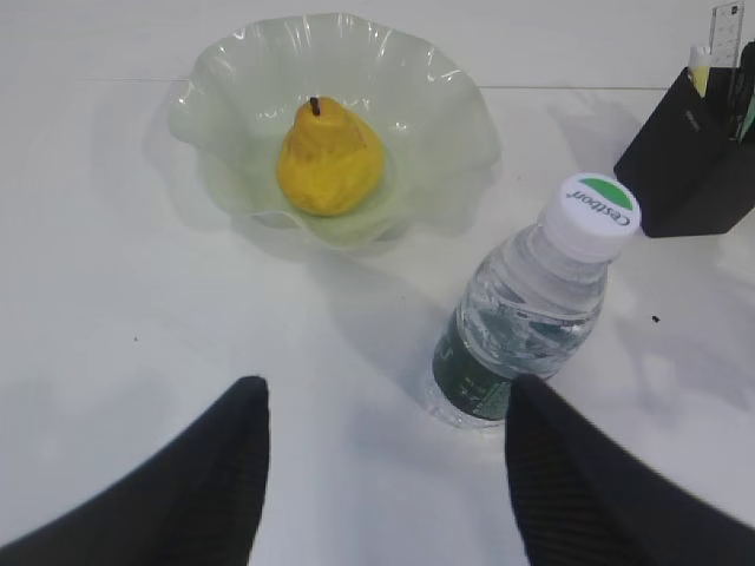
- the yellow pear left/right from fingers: left: 3.4 cm
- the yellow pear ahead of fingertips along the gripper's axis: 26.1 cm
